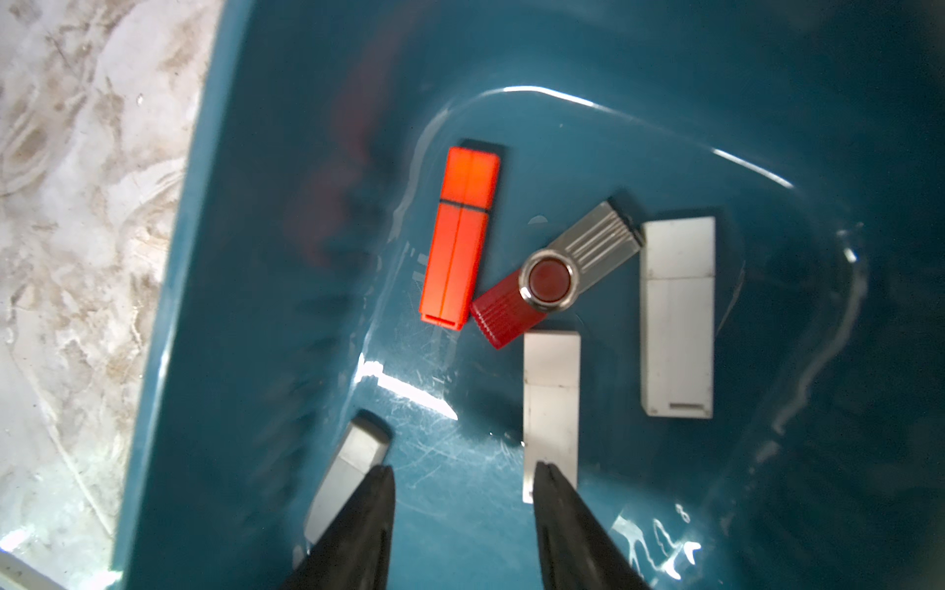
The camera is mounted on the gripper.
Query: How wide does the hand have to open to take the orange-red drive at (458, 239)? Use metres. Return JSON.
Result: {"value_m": 0.017}
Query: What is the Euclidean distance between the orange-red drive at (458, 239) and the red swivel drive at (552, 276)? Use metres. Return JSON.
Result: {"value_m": 0.032}
